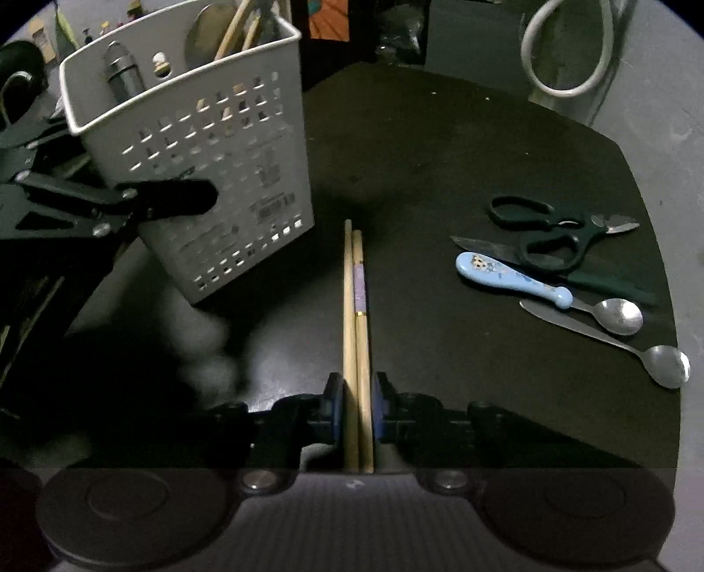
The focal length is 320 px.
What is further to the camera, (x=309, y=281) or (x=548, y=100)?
(x=548, y=100)

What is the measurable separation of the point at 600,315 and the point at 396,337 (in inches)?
6.11

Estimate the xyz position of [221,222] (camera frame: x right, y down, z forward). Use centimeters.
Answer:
(-7.8, -4.7, 17.3)

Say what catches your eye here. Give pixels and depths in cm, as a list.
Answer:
- spoons (625, 315): 17.9 cm
- worktop (440, 176): 27.5 cm

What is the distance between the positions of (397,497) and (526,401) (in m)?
0.154

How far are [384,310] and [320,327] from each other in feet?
0.134

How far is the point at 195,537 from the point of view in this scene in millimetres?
35

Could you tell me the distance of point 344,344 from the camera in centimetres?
18.2

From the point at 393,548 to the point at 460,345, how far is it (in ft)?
0.534

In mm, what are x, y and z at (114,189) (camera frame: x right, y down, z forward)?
(-106, -51, 107)

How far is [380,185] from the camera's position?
0.266 metres

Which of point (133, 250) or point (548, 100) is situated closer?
point (133, 250)

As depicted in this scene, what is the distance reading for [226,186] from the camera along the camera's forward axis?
158 mm

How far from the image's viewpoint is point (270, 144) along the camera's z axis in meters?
0.158

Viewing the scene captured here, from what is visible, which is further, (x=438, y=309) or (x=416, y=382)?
(x=438, y=309)

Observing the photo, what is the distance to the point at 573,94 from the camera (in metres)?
0.458

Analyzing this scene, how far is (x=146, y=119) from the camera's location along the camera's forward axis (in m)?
0.101

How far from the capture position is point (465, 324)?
0.641ft
